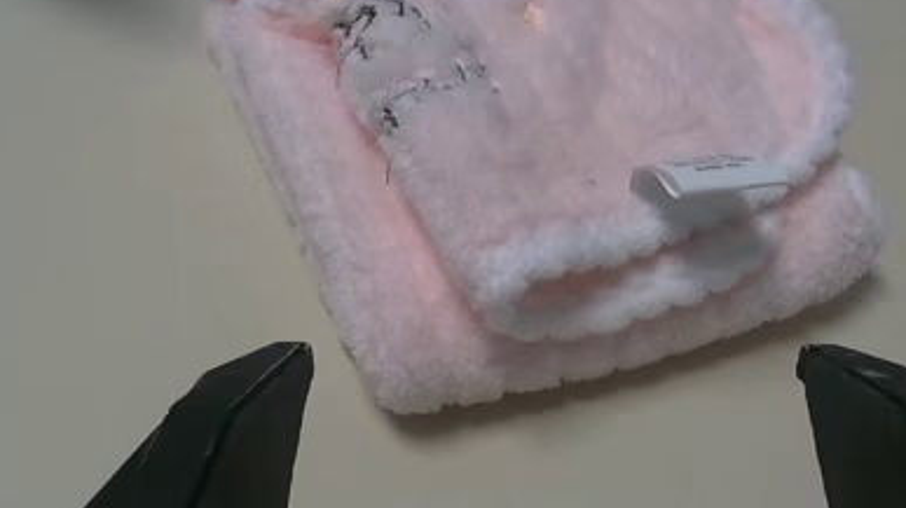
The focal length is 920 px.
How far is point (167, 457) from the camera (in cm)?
9.2
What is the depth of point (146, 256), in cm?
20.7
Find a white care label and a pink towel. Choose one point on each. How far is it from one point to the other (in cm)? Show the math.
White care label: at (719, 172), depth ≈ 19.8 cm
Pink towel: at (471, 85), depth ≈ 20.5 cm
Gap in the image plane ≈ 5.7 cm
Depth gap = 20.5 - 19.8 = 0.7 cm
Total distance = √(gap in the image plane² + depth gap²) = √(5.7² + 0.7²) = 5.7 cm
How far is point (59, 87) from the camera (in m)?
0.242
